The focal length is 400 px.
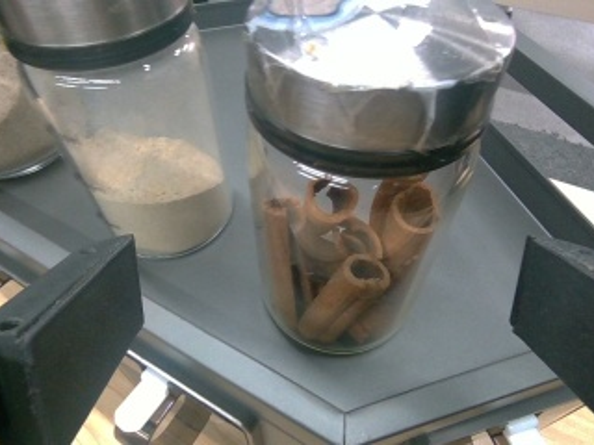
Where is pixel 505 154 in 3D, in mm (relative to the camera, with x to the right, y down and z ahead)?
(100, -32, 194)

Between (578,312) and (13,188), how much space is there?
0.233 metres

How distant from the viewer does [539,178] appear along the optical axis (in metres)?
0.179

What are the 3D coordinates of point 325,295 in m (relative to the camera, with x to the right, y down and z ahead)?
(0.009, 0.022, 0.124)

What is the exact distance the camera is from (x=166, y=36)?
0.117 m

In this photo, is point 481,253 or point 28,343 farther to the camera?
point 481,253

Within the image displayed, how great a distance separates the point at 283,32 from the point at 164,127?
0.201 ft

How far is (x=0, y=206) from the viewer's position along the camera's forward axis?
0.193 meters

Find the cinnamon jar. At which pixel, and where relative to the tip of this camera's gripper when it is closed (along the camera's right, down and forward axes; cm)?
(368, 175), offset (0.8, -1.7, -2.5)

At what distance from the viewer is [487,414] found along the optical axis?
128 mm

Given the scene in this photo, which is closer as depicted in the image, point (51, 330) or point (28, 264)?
point (51, 330)

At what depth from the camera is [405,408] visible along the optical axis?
11.2 centimetres

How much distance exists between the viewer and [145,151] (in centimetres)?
13.2

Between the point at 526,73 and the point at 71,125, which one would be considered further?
the point at 526,73

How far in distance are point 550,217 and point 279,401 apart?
0.143m

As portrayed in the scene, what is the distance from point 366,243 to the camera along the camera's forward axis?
106 mm

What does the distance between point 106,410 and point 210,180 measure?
0.171m

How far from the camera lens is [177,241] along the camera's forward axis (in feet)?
0.540
